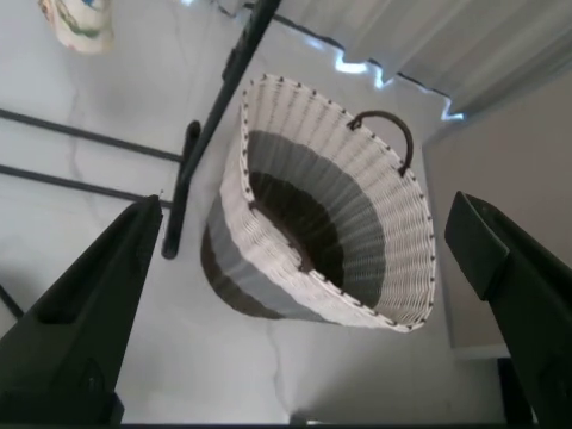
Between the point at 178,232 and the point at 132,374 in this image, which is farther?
the point at 178,232

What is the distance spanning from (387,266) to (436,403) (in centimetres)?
62.6

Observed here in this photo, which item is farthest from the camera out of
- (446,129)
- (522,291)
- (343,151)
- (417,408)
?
(446,129)

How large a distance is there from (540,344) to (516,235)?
4.7 centimetres

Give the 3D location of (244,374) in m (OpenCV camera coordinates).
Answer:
(-0.104, 0.401, 0.958)

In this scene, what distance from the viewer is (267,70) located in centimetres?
134.5

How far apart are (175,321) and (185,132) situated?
1.750ft

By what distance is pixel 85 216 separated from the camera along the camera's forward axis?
3.005ft

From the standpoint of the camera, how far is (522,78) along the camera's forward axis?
1.555 metres

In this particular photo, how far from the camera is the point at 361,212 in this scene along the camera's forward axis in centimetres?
91.3

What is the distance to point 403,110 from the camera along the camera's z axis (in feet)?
5.271

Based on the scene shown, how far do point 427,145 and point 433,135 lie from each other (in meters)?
0.105

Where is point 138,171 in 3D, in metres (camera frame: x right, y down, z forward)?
(-0.393, -0.116, 1.015)

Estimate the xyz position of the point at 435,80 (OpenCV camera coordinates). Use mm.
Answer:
(635, -572, 1654)

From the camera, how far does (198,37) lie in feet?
4.137

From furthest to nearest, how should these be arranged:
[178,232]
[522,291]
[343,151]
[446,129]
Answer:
[446,129] > [178,232] > [343,151] > [522,291]

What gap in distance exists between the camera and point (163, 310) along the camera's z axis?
3.033ft

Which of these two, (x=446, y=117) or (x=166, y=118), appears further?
(x=446, y=117)

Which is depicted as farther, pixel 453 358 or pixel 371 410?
pixel 453 358

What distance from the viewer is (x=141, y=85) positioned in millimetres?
1109

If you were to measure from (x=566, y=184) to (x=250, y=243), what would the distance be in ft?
3.147

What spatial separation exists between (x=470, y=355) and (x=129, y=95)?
1.289 m

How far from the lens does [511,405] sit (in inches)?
49.88
